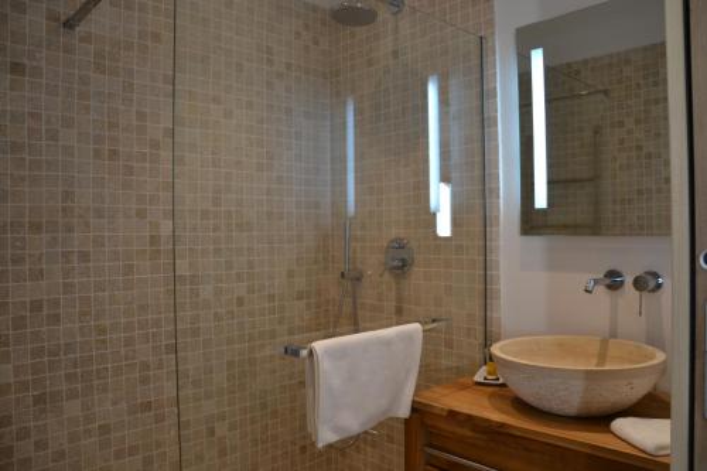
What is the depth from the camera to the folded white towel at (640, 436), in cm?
119.0
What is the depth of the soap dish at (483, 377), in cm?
171.2
